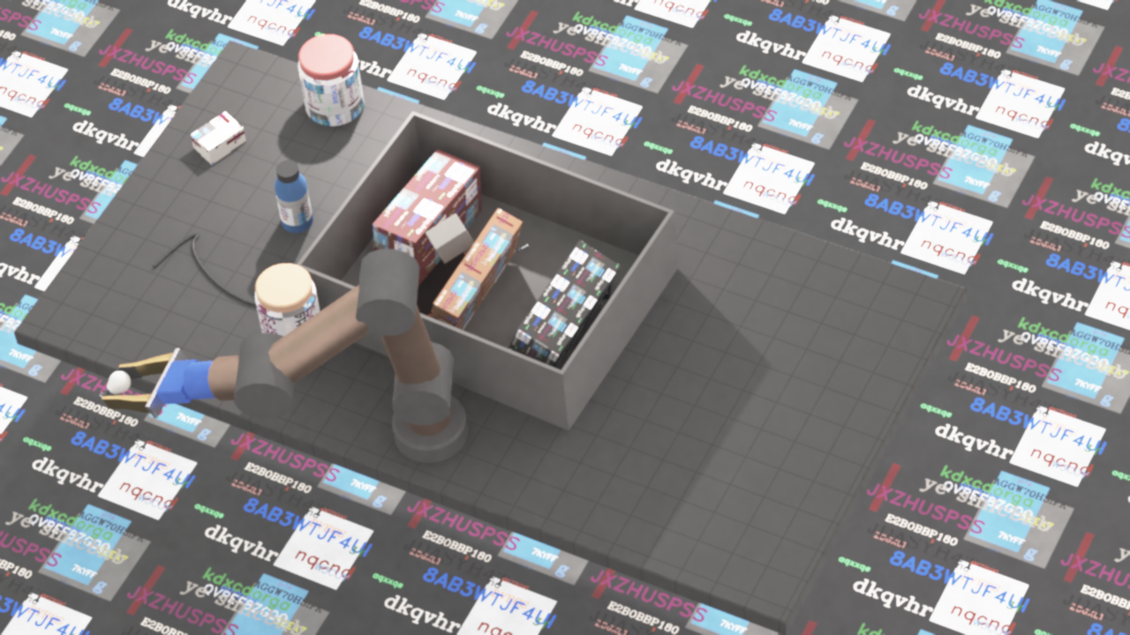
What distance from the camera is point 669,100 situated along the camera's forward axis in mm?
5672

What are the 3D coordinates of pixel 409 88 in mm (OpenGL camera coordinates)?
(-262, 386, -5726)

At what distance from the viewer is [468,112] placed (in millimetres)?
5685

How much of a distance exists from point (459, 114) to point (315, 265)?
4.085 ft

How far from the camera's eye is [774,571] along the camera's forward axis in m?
4.24

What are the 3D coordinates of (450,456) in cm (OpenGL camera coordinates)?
(-14.7, -17.9, -437.1)

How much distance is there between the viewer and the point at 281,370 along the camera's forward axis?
4178 millimetres

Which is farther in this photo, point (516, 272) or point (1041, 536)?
point (1041, 536)

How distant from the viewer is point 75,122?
5729 millimetres

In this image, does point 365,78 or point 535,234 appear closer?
point 535,234

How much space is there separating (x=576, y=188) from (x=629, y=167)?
1076 millimetres

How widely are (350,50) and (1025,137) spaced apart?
4.522 ft

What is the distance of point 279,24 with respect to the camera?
5838mm

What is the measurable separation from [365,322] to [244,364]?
0.16 metres

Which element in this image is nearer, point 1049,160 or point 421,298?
point 421,298

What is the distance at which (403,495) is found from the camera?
5.21 metres

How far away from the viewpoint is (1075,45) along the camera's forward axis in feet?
18.66
